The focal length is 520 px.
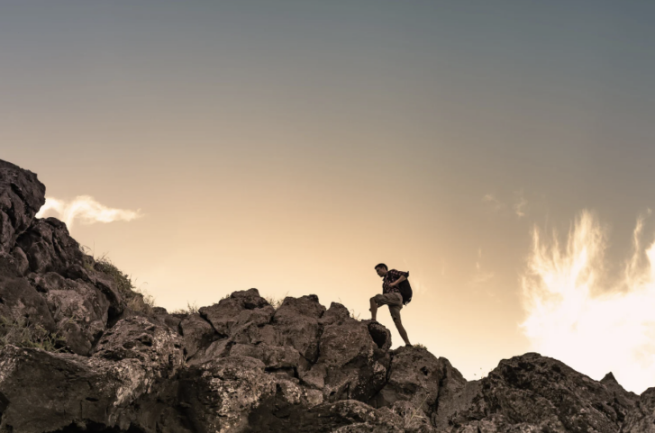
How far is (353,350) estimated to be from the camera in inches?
662

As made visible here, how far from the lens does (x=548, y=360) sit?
31.5 feet

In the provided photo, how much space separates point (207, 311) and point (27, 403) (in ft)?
41.8

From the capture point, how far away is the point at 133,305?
21982 mm

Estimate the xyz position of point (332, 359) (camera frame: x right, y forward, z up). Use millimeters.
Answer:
(176, 16830, -4629)

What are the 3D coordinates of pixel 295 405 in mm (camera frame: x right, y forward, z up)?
(-596, 9877, -3588)

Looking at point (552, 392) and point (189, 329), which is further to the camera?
point (189, 329)

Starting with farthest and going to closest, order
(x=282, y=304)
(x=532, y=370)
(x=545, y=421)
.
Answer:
(x=282, y=304) > (x=532, y=370) > (x=545, y=421)

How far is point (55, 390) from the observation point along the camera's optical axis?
8.06m

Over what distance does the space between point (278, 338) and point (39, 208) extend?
10.7 metres

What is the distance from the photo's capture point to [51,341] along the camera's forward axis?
15991mm

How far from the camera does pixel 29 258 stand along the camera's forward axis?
60.8 ft

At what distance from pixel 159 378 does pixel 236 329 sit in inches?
336

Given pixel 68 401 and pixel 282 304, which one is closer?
pixel 68 401

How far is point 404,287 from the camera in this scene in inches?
836

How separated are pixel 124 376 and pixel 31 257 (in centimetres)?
1217

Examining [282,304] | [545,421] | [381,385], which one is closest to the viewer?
[545,421]

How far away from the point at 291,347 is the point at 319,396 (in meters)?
3.89

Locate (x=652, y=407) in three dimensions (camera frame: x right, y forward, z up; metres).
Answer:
(3.71, 5.91, -2.18)

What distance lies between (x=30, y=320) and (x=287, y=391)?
10.3 metres

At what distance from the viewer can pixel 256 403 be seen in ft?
31.5

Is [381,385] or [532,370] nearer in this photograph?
[532,370]

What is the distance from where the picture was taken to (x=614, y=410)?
28.8ft
